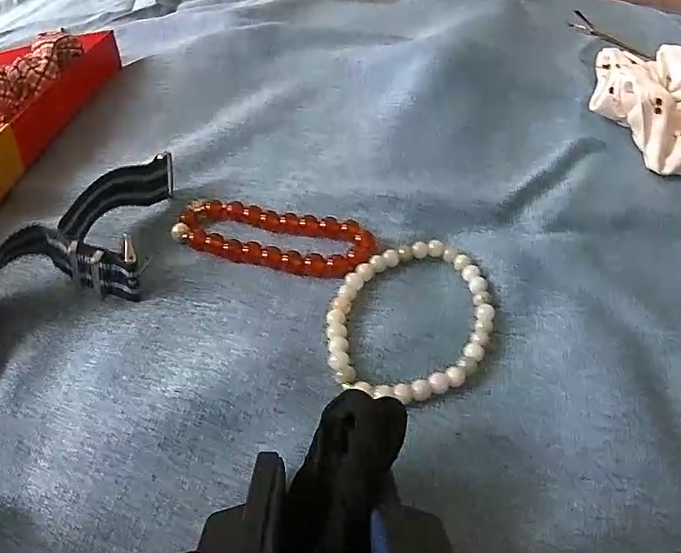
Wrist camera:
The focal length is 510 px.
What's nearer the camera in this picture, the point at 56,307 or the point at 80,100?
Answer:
Between the point at 56,307 and the point at 80,100, the one that comes first in depth is the point at 56,307.
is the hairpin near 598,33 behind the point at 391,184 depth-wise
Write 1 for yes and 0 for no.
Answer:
1
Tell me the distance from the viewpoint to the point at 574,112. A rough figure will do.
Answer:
The point at 574,112 lies at roughly 0.24 m from the camera.
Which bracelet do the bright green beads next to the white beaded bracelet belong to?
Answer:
None; those beads are orange-red
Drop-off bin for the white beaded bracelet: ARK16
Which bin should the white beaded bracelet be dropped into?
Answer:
The white beaded bracelet should go into bin ARK16.
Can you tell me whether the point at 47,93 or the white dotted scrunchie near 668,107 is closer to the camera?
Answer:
Of the two, the point at 47,93 and the white dotted scrunchie near 668,107, the one nearest the camera is the white dotted scrunchie near 668,107.
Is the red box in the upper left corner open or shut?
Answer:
The red box is open, with patterned fabric visible inside.
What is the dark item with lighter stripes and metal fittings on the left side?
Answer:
A striped watch strap
